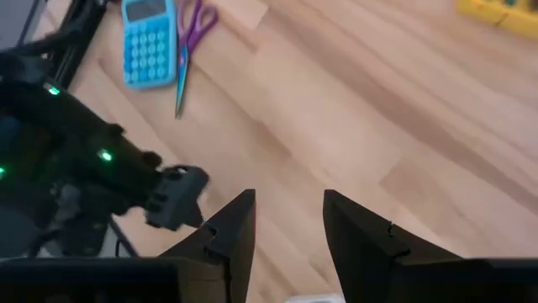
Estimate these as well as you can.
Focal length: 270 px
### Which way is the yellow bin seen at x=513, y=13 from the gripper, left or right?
right

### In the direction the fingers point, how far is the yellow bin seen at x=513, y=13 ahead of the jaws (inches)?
6.6

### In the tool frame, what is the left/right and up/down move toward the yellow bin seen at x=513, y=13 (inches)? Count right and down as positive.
(8.0, -3.4)

